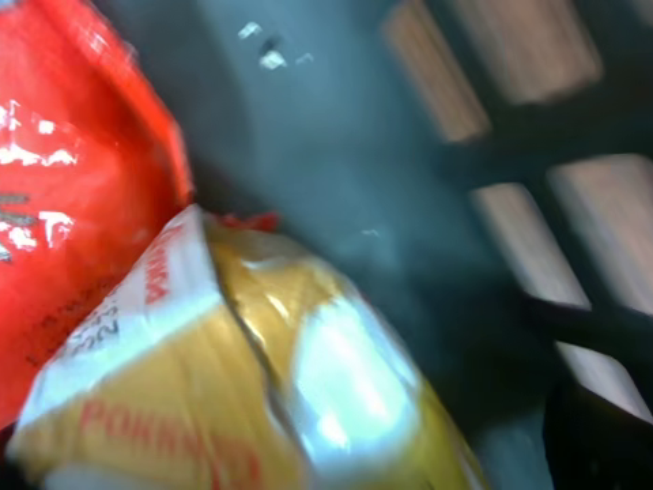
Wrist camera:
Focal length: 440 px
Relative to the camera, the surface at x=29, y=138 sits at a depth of 7.2 centimeters.
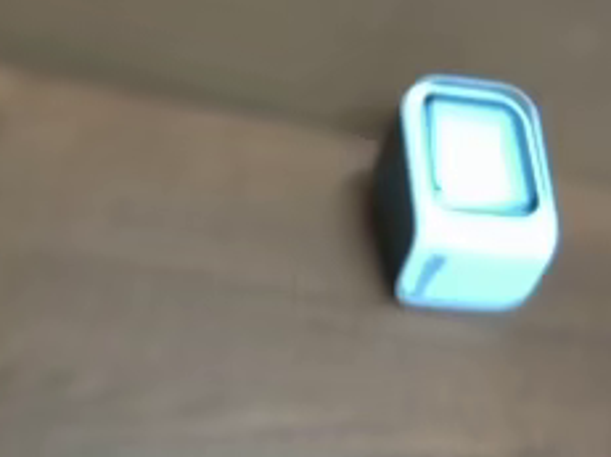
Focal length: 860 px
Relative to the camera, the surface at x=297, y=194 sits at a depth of 60.5 centimeters.
